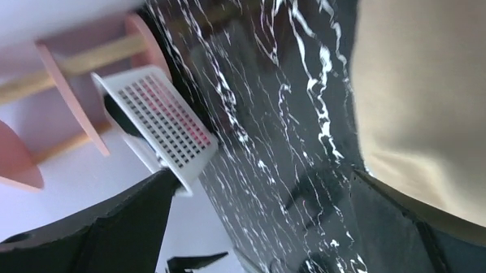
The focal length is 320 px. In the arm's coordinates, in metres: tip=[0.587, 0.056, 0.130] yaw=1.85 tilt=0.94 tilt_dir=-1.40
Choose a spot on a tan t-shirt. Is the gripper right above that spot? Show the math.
Tan t-shirt: pixel (439, 71)
Spot straight below the gripper: (413, 82)
Gap right in the picture ≈ 0.017 m
Gap up in the picture ≈ 0.022 m
Picture right, in the arm's axes = (cos(yaw), sin(yaw)) = (cos(1.85), sin(1.85)) = (-0.276, 0.961)
Picture up, in the arm's axes = (-sin(yaw), cos(yaw)) = (-0.961, -0.276)
Move = gap right × picture right + gap up × picture up = 0.017 × (-0.276, 0.961) + 0.022 × (-0.961, -0.276) = (-0.026, 0.010) m
New position = tip + move = (0.587, 0.056) + (-0.026, 0.010) = (0.561, 0.066) m
Distance to move = √((-0.026)² + 0.010²) = 0.028 m
Lined up (within 0.02 m)? 0.028 ≥ 0.02, so no
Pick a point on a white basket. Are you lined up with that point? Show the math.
White basket: pixel (158, 132)
Spot straight below the gripper: (413, 82)
Gap right in the picture ≈ -0.329 m
Gap up in the picture ≈ -0.253 m
Picture right, in the arm's axes = (cos(yaw), sin(yaw)) = (cos(1.85), sin(1.85)) = (-0.276, 0.961)
Picture up, in the arm's axes = (-sin(yaw), cos(yaw)) = (-0.961, -0.276)
Move = gap right × picture right + gap up × picture up = -0.329 × (-0.276, 0.961) + (-0.253) × (-0.961, -0.276) = (0.334, -0.246) m
New position = tip + move = (0.587, 0.056) + (0.334, -0.246) = (0.921, -0.190) m
Distance to move = √(0.334² + (-0.246)²) = 0.415 m
Lined up (within 0.02 m)? 0.415 ≥ 0.02, so no
